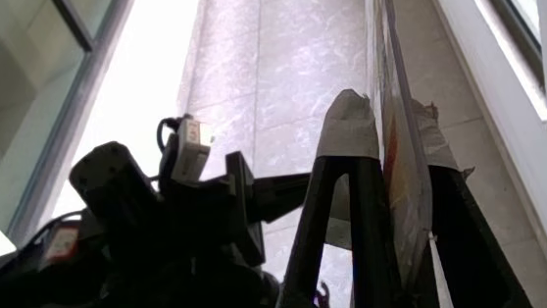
Comparing how far the point at (426, 42) and the point at (122, 280) are from the camera, the nearer is the point at (122, 280).
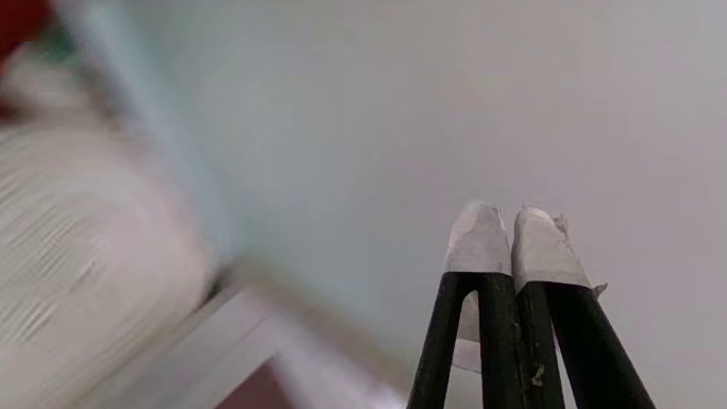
Comparing how far the point at (320, 401) and the point at (159, 157) are from the camera, the nearer is the point at (159, 157).
